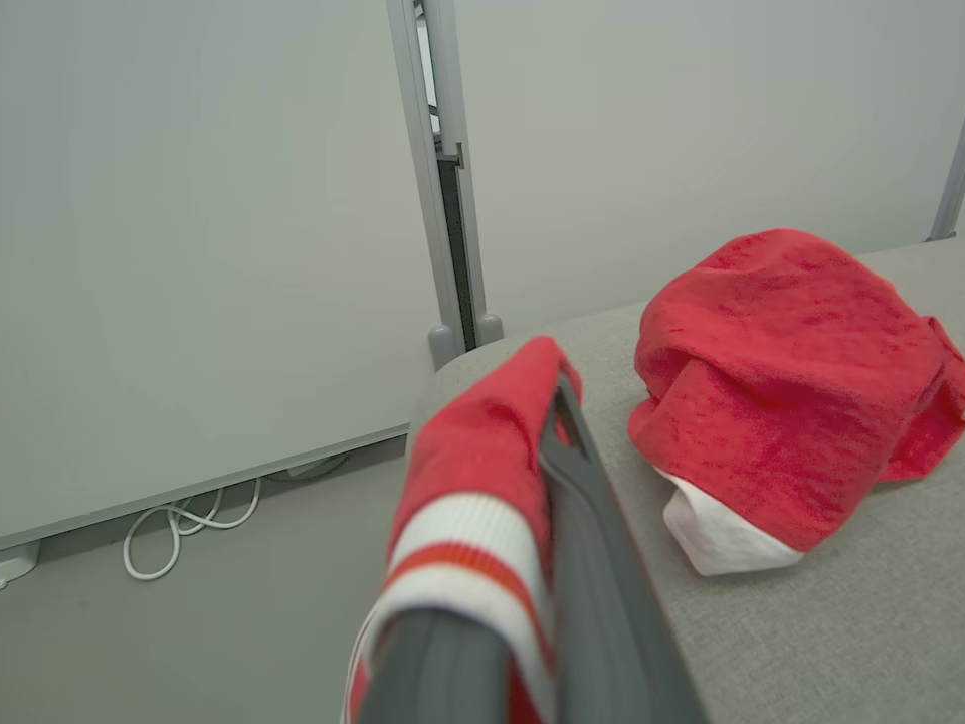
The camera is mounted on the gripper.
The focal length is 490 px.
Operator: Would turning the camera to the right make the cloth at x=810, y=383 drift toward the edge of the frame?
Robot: no
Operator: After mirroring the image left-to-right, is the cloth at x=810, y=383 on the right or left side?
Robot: left
